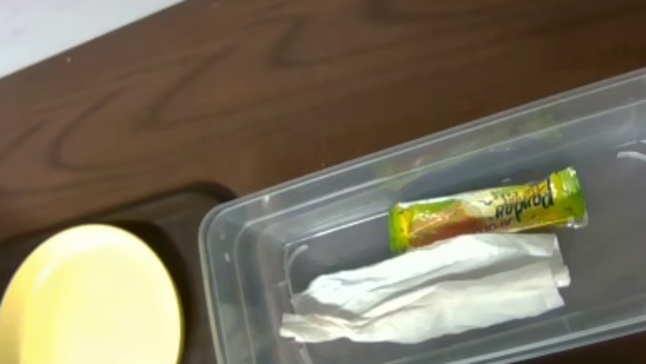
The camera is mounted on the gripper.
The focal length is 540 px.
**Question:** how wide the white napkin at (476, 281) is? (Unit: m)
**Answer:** About 0.062m.

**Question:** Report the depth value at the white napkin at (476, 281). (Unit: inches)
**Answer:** About 14.1in.

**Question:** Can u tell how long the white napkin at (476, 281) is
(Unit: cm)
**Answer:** About 19.5cm.

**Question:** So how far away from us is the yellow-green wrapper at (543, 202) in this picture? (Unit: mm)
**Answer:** About 364mm.

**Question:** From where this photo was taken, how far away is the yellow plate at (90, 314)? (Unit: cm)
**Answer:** About 47.2cm.

